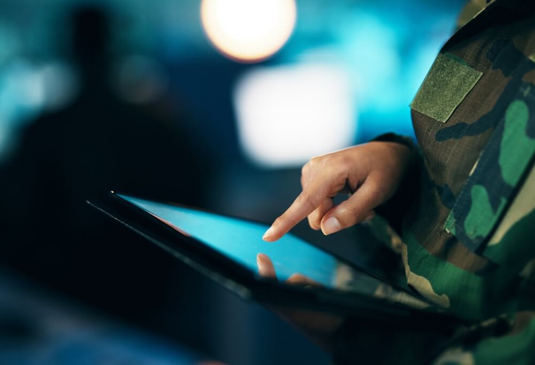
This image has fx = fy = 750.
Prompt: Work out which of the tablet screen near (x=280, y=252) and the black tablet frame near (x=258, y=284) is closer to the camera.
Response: the black tablet frame

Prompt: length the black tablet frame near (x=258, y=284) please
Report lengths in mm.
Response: approx. 221 mm

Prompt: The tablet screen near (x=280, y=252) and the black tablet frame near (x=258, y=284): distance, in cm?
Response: approx. 16.0 cm

